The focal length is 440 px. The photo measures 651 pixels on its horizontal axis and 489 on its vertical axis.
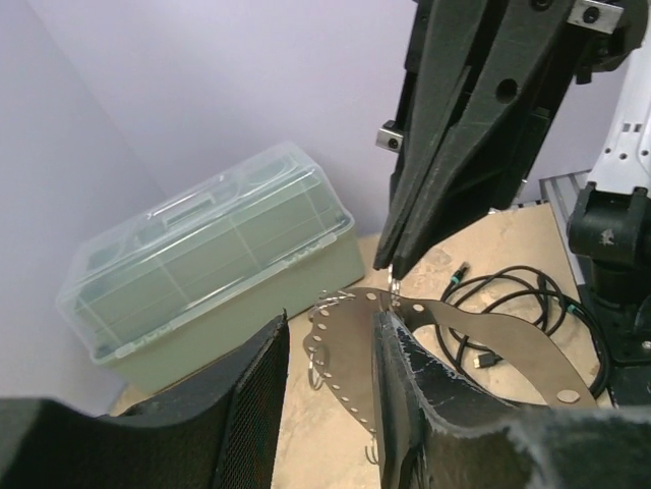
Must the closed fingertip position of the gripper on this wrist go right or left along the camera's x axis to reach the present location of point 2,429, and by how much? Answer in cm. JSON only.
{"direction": "left", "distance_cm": 2.8}

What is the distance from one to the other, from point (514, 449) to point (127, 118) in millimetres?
951

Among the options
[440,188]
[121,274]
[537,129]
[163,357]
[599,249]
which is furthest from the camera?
[163,357]

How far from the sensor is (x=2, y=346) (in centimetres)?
63.3

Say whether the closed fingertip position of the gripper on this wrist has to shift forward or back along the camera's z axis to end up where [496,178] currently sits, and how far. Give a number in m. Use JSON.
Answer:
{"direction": "forward", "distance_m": 0.049}

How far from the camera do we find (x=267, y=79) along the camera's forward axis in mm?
750

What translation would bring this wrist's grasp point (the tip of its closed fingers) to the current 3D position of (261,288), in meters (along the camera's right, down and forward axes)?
(-0.095, 0.039, 0.502)

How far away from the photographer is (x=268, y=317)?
69.0cm

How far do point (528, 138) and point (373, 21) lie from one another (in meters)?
0.550

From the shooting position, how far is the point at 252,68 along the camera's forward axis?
74.5cm

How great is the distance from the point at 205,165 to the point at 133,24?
26.1 cm

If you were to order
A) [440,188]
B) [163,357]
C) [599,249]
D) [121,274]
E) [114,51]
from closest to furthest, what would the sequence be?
1. [440,188]
2. [599,249]
3. [121,274]
4. [163,357]
5. [114,51]

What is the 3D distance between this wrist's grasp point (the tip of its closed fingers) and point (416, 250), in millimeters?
40

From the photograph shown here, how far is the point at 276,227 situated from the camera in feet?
2.071

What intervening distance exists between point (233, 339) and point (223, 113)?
40.3 cm

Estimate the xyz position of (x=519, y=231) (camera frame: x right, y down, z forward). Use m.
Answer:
(0.306, -0.020, 0.666)

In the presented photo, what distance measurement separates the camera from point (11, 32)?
0.731m

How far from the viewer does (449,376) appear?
0.297 ft

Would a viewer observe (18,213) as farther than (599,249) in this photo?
Yes

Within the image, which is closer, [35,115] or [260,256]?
[260,256]

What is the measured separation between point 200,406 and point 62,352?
75.2 cm

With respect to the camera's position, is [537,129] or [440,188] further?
[537,129]

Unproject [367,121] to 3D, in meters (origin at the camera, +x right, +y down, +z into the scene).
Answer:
(0.074, -0.210, 0.749)

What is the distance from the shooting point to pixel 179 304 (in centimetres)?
63.5

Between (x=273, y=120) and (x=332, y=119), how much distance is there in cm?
10.9

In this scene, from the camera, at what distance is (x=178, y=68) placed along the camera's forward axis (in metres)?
0.776

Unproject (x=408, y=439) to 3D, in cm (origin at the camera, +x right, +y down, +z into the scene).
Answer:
(1.4, 3.3, 7.2)
